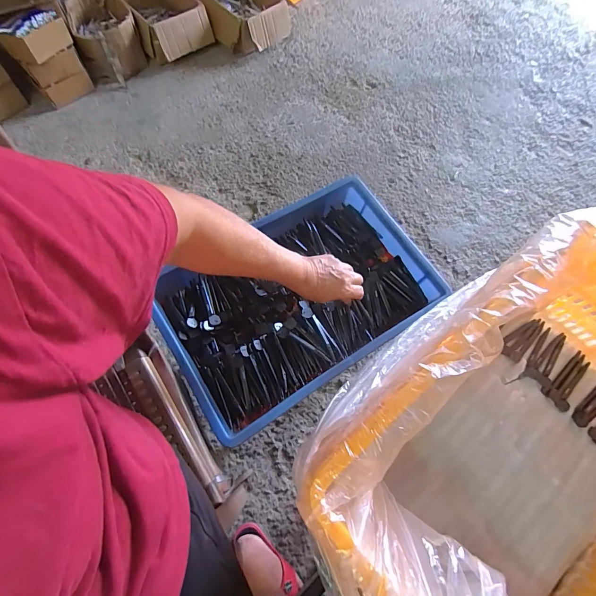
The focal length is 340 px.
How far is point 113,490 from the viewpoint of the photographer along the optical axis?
0.276 meters

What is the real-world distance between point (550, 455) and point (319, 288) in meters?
0.394

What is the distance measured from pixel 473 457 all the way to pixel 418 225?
2.484 feet

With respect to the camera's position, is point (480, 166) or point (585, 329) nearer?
point (585, 329)

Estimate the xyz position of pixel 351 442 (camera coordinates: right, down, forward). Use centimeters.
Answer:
(4.7, 12.7, 30.2)

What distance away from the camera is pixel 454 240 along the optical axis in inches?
41.32

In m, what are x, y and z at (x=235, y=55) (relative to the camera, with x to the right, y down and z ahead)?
(-0.231, -0.892, 1.266)

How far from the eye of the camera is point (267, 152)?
1140mm

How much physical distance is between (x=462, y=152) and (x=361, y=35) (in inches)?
25.60

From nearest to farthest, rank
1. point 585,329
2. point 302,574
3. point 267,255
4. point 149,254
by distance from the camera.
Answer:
point 149,254 < point 267,255 < point 585,329 < point 302,574

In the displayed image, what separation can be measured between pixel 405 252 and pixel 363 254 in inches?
2.97

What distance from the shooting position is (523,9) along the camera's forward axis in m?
1.414

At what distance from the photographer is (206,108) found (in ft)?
3.928

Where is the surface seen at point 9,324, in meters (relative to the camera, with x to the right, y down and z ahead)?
(-0.137, 0.013, 0.163)

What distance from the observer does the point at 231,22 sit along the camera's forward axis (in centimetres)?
119.5

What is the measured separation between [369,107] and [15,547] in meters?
1.388

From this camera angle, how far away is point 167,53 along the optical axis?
3.949 feet

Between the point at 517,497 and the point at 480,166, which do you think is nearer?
the point at 517,497

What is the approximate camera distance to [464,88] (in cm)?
127.5

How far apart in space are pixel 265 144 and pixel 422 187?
54.1cm

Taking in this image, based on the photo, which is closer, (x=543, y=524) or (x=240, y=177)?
(x=543, y=524)

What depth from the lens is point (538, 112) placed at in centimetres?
123.5

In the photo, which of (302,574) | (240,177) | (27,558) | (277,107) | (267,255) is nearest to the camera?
(27,558)
